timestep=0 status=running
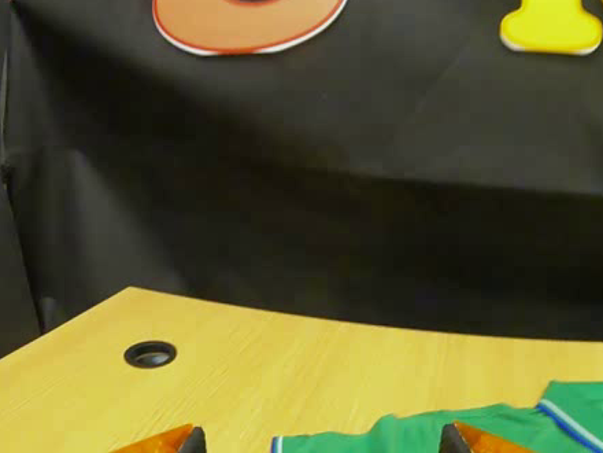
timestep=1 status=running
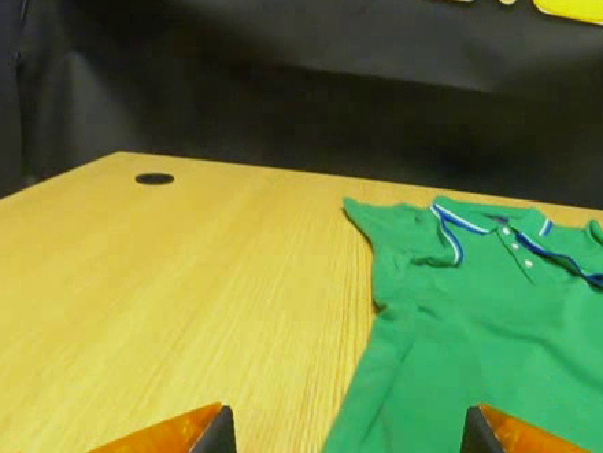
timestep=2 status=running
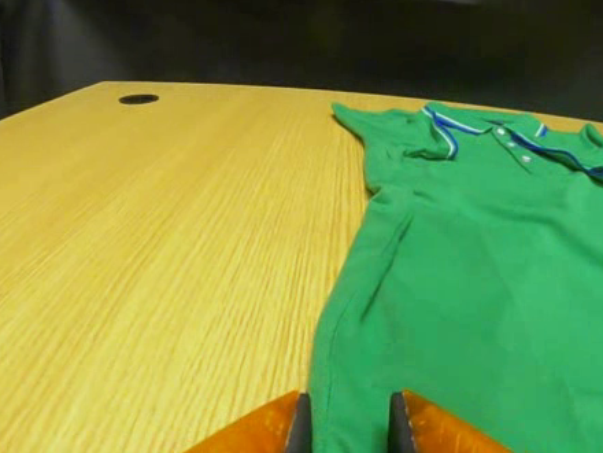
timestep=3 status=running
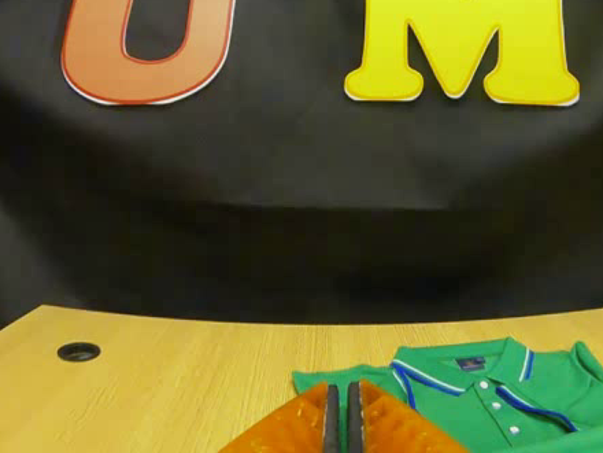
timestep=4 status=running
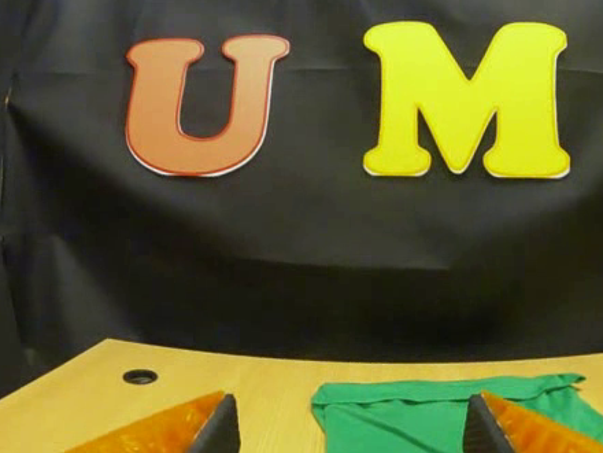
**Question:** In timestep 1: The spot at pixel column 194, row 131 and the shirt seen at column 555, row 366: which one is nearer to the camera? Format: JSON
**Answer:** {"answer": "shirt seen at column 555, row 366"}

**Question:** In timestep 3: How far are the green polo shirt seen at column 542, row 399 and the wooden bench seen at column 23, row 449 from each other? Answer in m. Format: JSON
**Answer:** {"answer_m": 0.469}

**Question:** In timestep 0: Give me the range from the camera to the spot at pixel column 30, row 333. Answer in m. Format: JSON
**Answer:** {"answer_m": 0.692}

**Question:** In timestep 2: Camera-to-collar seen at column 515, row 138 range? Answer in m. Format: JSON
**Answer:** {"answer_m": 0.418}

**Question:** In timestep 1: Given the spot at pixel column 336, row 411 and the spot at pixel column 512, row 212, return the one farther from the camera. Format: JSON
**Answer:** {"answer": "spot at pixel column 512, row 212"}

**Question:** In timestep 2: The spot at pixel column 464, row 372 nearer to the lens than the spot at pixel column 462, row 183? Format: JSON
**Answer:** {"answer": true}

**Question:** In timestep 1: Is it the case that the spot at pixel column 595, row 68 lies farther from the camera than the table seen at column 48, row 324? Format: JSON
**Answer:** {"answer": true}

